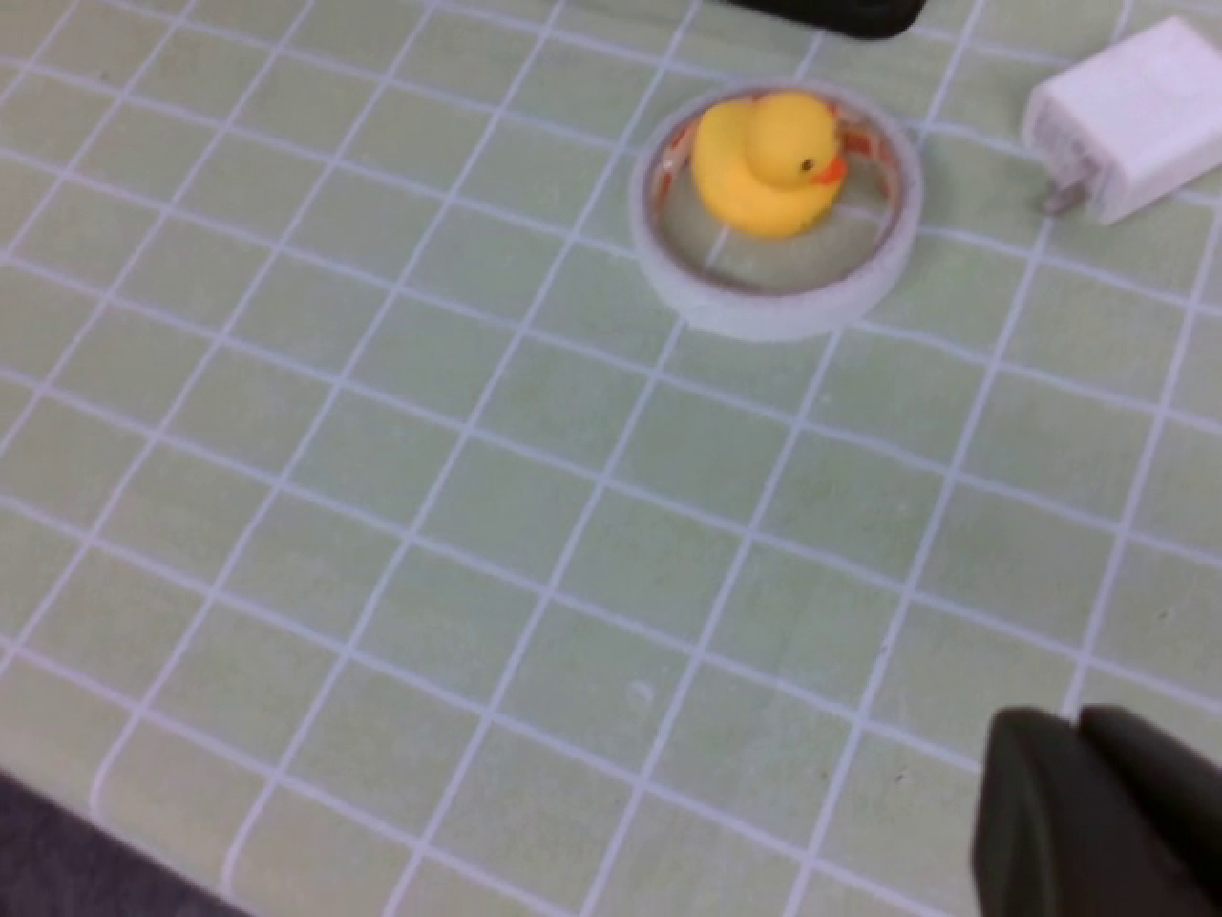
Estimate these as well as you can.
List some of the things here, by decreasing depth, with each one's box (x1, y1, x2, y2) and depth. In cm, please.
1. white tape roll: [630, 82, 924, 342], 33.6 cm
2. yellow rubber duck: [691, 92, 848, 239], 33.1 cm
3. white plastic box: [1022, 17, 1222, 225], 32.9 cm

